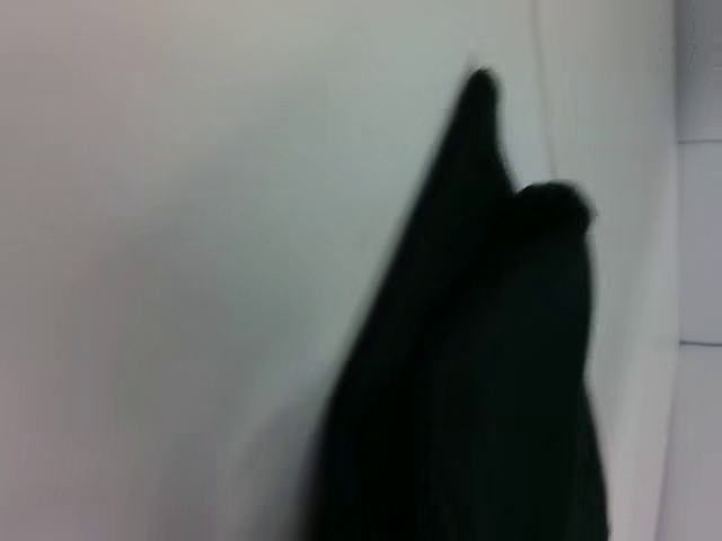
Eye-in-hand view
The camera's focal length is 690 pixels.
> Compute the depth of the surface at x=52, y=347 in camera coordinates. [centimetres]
10.3 cm
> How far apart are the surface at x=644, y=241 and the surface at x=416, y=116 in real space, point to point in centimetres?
55.4 cm
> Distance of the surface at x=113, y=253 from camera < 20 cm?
yes
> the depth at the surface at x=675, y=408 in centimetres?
105.8 cm
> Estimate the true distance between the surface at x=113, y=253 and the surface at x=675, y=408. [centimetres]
110.4 cm
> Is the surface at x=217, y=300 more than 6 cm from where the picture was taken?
yes
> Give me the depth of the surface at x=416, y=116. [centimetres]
21.0 cm
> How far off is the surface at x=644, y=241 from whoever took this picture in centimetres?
69.3 cm
